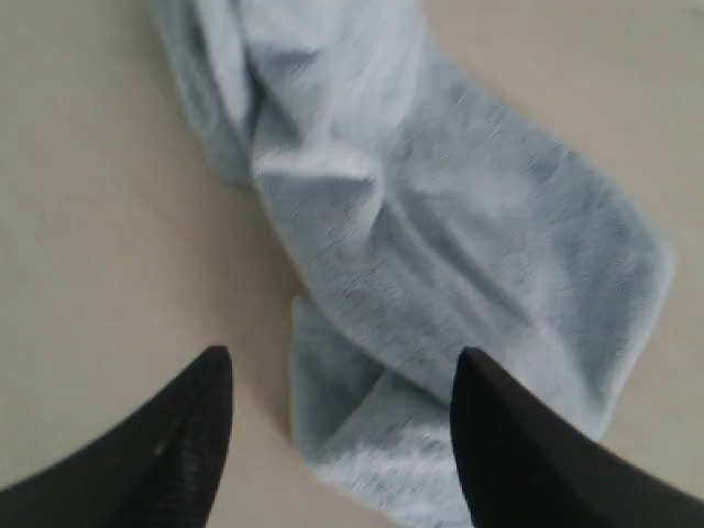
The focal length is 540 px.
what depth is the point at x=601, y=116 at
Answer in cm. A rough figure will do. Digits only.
39
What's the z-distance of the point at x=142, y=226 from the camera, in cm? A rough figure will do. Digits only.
29
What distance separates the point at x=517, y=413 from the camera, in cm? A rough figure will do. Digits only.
9
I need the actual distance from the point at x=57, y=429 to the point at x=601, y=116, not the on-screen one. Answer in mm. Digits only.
384
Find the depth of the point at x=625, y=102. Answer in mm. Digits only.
397
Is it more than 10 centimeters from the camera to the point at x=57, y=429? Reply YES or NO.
YES.
